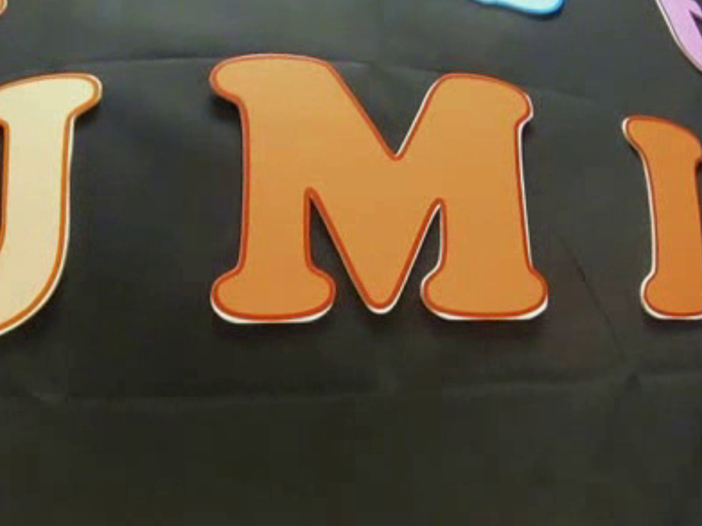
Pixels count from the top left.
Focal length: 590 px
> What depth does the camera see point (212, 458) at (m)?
0.533 metres
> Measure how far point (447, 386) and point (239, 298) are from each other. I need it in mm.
258 millimetres
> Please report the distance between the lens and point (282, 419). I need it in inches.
22.1 inches
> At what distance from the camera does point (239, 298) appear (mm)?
564 millimetres
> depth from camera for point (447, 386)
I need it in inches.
24.5 inches
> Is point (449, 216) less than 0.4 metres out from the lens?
no
